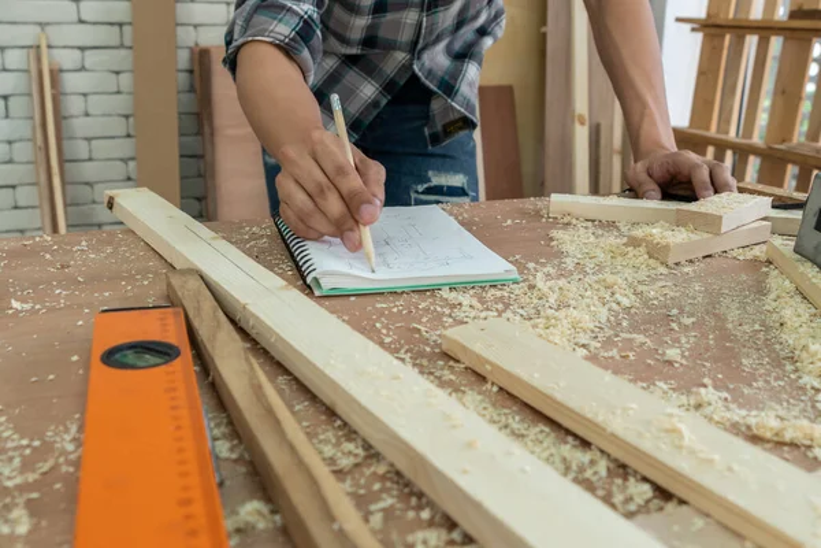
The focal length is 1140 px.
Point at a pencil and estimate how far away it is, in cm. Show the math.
Position in the image: (350, 159)
Edges: (334, 93), (374, 271)
Span in pixels = √((374 − 334)² + (271 − 93)²) = 182 px
Actual span ≈ 15.9 cm
Depth = focal length × actual span ÷ span in pixels = 1140 × 15.9 ÷ 182 = 99.6 cm
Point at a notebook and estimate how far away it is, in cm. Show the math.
Position in the image: (400, 255)
Edges: (293, 258), (509, 263)
Span in pixels = √((509 − 293)² + (263 − 258)²) = 216 px
Actual span ≈ 19.2 cm
Depth = focal length × actual span ÷ span in pixels = 1140 × 19.2 ÷ 216 = 101.3 cm
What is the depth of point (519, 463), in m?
0.755
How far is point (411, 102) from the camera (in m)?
1.301
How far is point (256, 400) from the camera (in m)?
0.795
